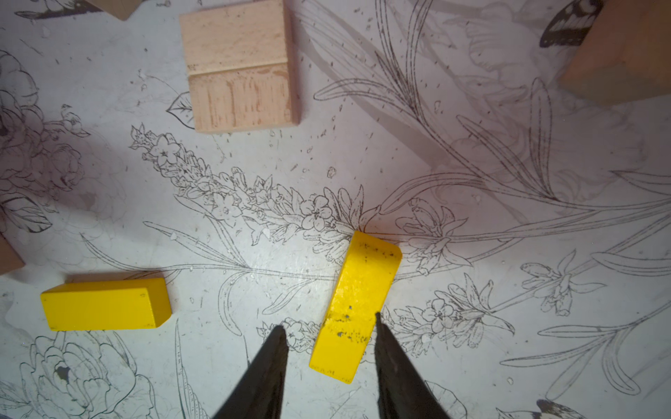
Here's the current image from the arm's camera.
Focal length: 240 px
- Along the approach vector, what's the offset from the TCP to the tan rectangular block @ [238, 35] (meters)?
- About 0.09 meters along the axis.
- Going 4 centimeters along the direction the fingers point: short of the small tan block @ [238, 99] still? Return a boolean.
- True
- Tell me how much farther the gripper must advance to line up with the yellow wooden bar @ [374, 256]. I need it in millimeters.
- 48 millimeters ahead.
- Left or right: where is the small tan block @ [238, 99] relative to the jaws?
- I'm going with left.
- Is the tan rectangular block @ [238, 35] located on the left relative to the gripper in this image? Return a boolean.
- True
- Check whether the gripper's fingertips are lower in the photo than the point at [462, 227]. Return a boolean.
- True.
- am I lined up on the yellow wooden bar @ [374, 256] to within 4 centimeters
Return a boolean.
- True
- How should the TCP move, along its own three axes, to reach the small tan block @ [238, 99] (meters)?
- Shift 0.05 meters to the left, 0.08 meters up and 0.08 meters forward.
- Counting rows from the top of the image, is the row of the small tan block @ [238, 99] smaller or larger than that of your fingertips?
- The row number is smaller for the small tan block @ [238, 99].
